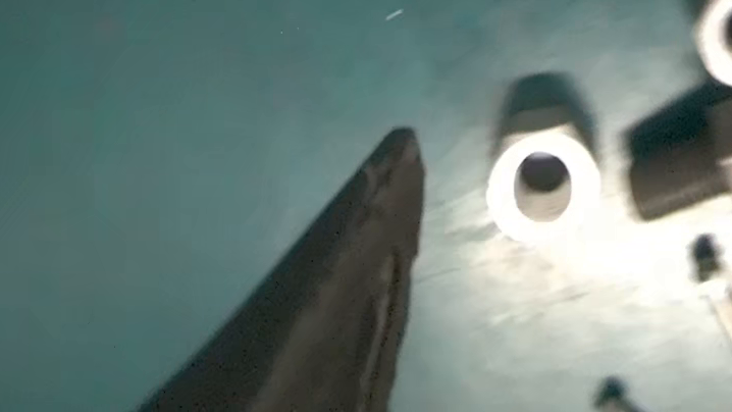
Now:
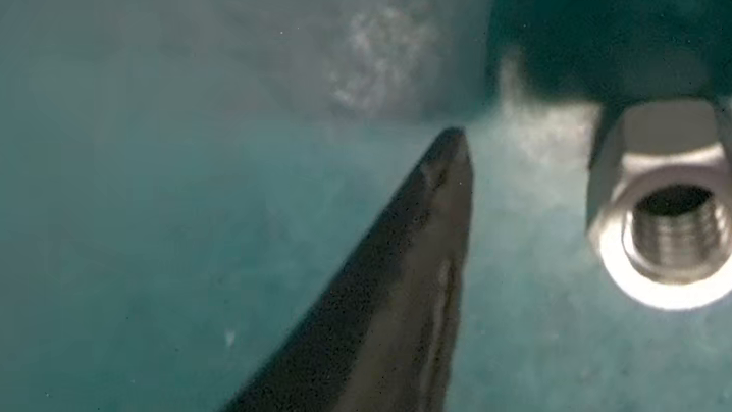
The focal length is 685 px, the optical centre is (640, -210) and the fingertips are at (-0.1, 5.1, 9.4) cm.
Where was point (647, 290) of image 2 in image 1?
[521, 232]
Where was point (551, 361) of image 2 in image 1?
[468, 292]
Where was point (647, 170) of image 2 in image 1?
[520, 143]
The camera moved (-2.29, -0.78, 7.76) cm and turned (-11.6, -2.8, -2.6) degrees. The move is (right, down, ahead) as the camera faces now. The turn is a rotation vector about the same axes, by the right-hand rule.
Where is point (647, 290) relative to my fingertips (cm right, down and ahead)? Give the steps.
In image 1: (521, 232)
Lens distortion: small
Corrected for the turn = (521, 232) rotated by (11.6, 2.8, 2.6) degrees = (550, 49)
Parallax in y = 49 - 290 = -241 px
Pixels from centre = 49 - (-210) = 259 px
Depth = (focal length * move down - pixels from centre * move ahead) / parallax = (685 * (-0.78) - 259 * 7.76) / (-241) = (-534.3 - 2009.84) / (-241) = -2544.14 / (-241) = 10.6 cm
Right of the camera ~ 0.1 cm
Down from the camera ~ 7.3 cm
From the fingertips = (right, down, depth) - fingertips = (0.1, 7.3, 10.6) - (-0.1, 5.1, 9.4) = (0.2, 2.2, 1.2) cm
Between the fingers? no
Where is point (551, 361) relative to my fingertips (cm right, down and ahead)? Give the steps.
In image 1: (468, 292)
Lens distortion: small
Corrected for the turn = (468, 292) rotated by (11.6, 2.8, 2.6) degrees = (503, 94)
Parallax in y = 94 - 361 = -267 px
Pixels from centre = 94 - (-210) = 304 px
Depth = (focal length * move down - pixels from centre * move ahead) / parallax = (685 * (-0.78) - 304 * 7.76) / (-267) = (-534.3 - 2359.04) / (-267) = -2893.34 / (-267) = 10.8 cm
Right of the camera ~ -1.4 cm
Down from the camera ~ 8.4 cm
From the fingertips = (right, down, depth) - fingertips = (-1.4, 8.4, 10.8) - (-0.1, 5.1, 9.4) = (-1.3, 3.3, 1.4) cm
Between the fingers? no
